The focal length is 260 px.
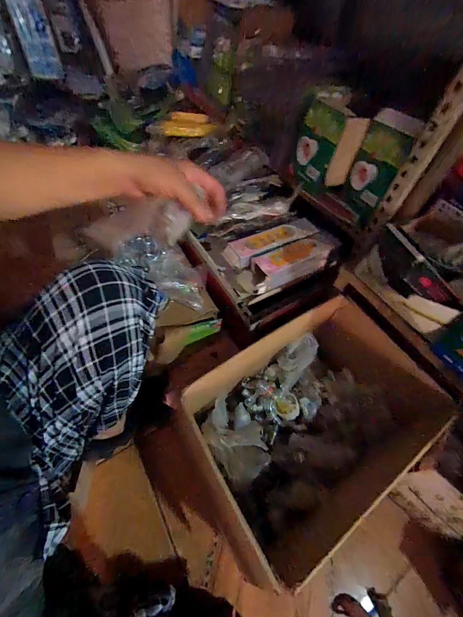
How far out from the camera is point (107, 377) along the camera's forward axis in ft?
1.114

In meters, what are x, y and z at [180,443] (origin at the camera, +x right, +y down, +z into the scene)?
(-0.123, 0.327, 0.642)

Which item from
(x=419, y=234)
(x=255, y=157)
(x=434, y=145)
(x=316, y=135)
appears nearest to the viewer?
(x=434, y=145)

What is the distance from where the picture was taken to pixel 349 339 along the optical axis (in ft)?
2.073

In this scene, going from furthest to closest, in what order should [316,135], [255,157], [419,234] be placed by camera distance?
[255,157] → [316,135] → [419,234]

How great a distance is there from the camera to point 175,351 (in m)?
0.527

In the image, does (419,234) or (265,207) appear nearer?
(419,234)

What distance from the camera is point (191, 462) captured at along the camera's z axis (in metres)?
0.615

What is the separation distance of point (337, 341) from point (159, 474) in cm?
51.9

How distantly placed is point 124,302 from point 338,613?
2.255 feet

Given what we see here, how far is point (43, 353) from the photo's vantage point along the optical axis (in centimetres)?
31.0

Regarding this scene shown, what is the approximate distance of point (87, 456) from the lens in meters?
0.604

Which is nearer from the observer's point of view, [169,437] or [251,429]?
[251,429]

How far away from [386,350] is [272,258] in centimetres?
32.6

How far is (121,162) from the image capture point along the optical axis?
0.970ft

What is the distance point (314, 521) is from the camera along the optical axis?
49.7 cm

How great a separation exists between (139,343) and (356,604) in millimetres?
644

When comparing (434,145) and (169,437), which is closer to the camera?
(434,145)

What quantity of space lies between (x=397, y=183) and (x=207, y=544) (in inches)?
31.54

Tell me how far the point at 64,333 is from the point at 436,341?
0.555 meters

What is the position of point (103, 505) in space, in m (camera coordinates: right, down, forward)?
(-0.267, 0.411, 0.553)

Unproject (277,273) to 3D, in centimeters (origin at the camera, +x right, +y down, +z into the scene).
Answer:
(9.7, -7.4, 55.5)

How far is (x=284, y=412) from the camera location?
1.990 feet
